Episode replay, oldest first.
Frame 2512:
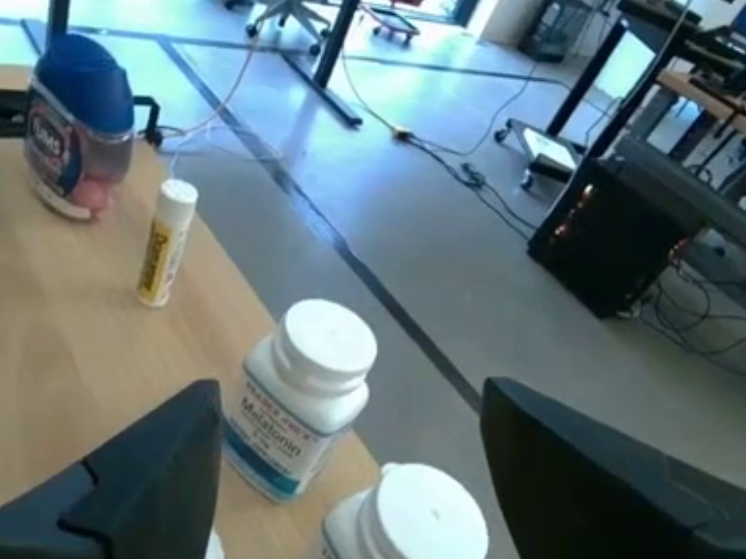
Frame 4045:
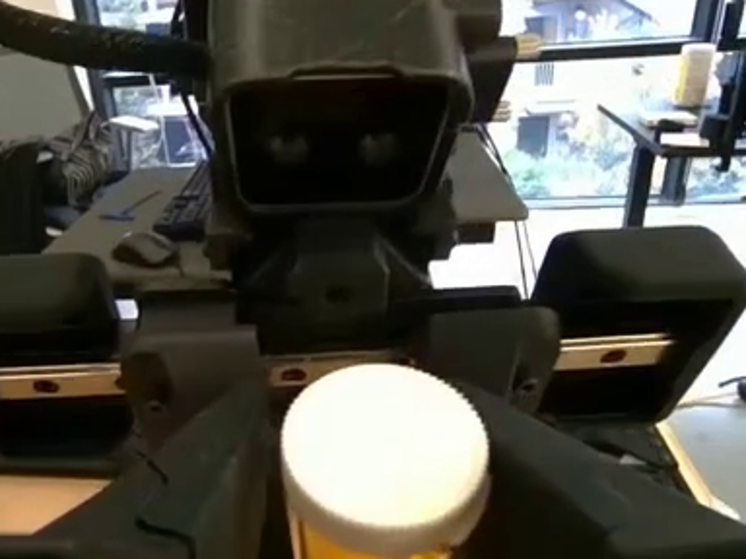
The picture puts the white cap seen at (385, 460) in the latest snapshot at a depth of 8 cm.
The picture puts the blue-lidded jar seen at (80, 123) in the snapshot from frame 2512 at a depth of 32 cm.
